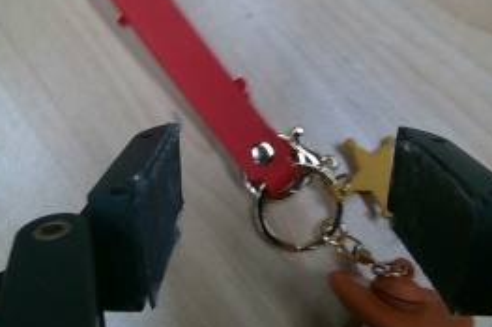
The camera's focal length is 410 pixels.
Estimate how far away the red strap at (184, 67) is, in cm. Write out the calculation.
Actual size: about 1.6 cm
Opposite edges: (171, 78), (207, 49)
Apparent size = sqrt((207 - 171)^2 + (78 - 49)^2) = 46 px
Depth = focal length * actual size / apparent size = 410 * 1.6 / 46 = 14.3 cm
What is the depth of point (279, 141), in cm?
13.7
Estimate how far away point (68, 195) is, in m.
0.135
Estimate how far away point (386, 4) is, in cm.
15.7
